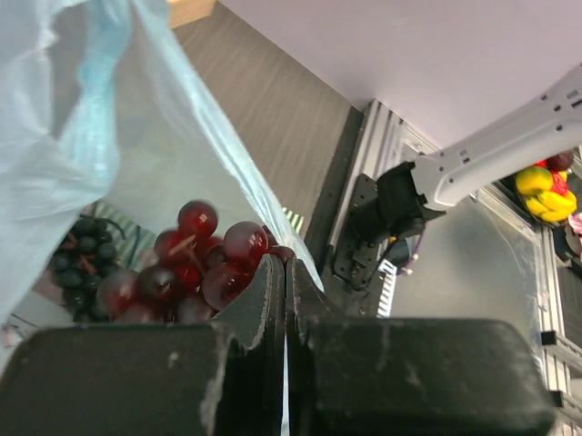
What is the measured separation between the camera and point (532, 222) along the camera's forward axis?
86.9cm

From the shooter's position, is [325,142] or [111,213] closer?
[111,213]

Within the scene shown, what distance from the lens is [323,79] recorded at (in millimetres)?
701

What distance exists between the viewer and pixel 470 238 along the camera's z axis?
0.715 meters

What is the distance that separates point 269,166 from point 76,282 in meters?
0.295

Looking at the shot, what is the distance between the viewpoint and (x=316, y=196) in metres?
0.550

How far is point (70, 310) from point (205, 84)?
1.162ft

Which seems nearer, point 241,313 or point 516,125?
point 241,313

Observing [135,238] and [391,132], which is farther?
[391,132]

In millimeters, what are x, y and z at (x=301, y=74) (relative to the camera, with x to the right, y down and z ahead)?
(17, -263, 646)

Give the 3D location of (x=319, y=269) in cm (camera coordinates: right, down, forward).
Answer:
(3.9, 7.0, 50.7)

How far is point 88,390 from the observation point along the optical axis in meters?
0.030

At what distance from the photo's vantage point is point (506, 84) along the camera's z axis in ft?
2.064

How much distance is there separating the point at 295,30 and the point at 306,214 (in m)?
0.351

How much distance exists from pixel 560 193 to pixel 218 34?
2.651 ft

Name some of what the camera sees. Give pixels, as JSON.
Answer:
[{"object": "bag", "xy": [82, 136]}]

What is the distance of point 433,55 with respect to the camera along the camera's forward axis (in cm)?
62.5

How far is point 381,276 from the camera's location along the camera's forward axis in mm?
554
